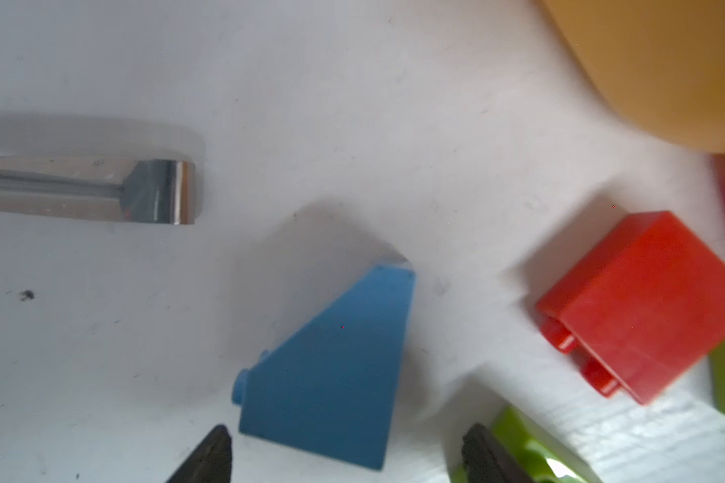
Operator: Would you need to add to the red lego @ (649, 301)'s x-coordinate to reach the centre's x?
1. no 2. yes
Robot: 1
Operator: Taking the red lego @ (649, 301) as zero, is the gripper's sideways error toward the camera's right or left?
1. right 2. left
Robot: 2
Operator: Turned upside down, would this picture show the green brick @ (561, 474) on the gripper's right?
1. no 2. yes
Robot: 1
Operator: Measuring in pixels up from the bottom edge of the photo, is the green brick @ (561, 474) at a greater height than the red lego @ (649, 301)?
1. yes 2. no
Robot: 2
